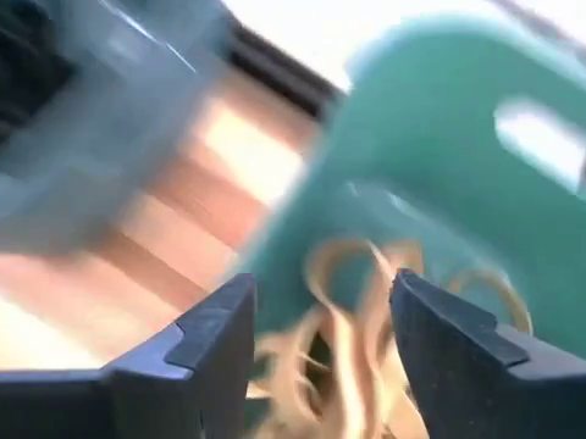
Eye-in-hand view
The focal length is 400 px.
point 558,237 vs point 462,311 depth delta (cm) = 12.2
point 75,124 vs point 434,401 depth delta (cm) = 13.7
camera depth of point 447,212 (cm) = 23.5
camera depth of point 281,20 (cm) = 26.0
